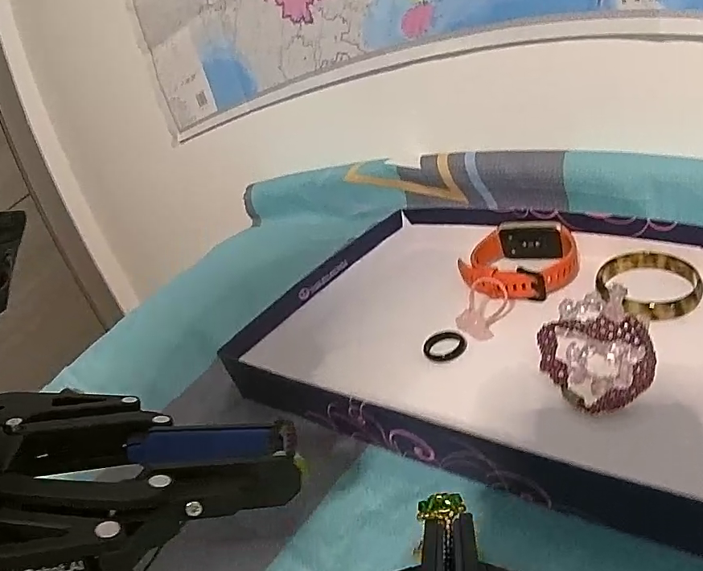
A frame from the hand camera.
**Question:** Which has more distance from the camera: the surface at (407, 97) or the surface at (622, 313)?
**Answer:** The surface at (407, 97), by depth.

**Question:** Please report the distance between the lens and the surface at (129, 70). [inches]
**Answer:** About 30.1 inches.

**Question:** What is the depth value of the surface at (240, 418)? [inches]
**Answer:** 10.7 inches or so.

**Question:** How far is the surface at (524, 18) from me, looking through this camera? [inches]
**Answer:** Close to 13.0 inches.

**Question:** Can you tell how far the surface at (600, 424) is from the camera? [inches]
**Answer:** That's 6.9 inches.

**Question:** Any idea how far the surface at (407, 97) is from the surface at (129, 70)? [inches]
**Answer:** roughly 23.4 inches

